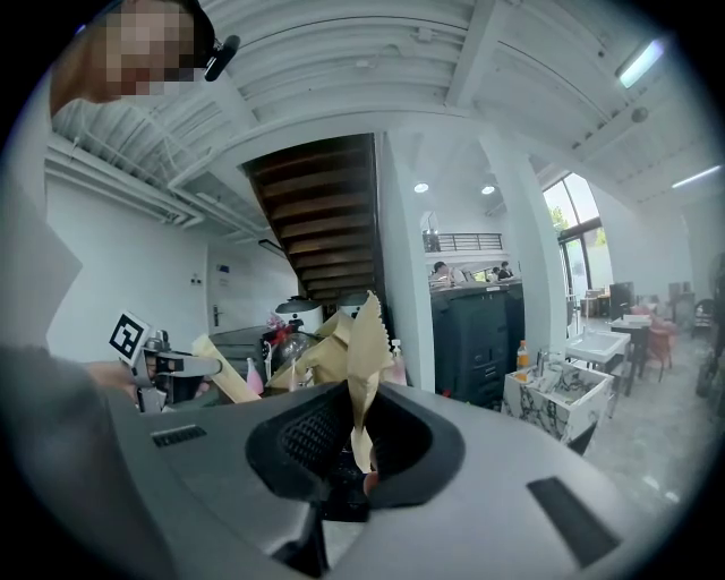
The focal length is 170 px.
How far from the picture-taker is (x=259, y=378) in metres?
0.794

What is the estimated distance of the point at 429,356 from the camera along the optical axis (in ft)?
3.284

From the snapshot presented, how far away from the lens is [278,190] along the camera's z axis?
1.600m

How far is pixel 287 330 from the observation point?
1147 mm

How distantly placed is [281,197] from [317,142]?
0.718 metres

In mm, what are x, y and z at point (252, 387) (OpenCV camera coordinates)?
(-582, 496, 736)

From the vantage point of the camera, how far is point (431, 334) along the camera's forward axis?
100.9cm

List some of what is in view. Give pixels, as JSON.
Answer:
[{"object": "similar tan packet", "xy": [365, 363]}]

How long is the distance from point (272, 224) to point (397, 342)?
2000mm

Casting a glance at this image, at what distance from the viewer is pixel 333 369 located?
0.814 metres

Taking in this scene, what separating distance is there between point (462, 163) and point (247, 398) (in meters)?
2.566

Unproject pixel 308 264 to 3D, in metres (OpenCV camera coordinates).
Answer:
(-0.811, -0.435, 2.465)

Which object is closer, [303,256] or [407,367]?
[407,367]

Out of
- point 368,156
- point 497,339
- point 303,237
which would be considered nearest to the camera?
point 497,339

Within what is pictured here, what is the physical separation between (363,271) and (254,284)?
2.358 meters

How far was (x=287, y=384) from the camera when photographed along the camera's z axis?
830 millimetres

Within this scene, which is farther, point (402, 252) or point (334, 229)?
point (334, 229)

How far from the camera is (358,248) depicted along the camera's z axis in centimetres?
243.8
